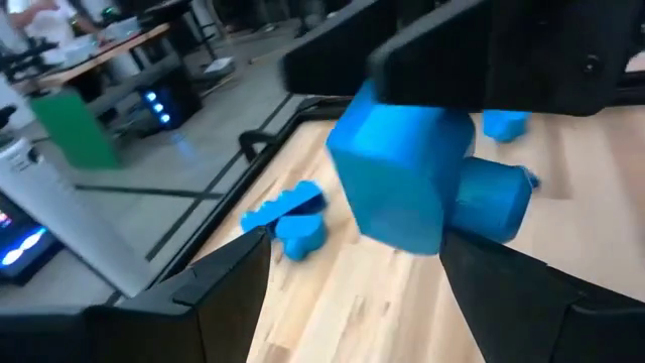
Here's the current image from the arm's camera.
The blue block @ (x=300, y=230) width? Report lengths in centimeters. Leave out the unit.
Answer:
6.1
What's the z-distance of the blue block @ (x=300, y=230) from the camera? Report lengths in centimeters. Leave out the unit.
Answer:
45.3
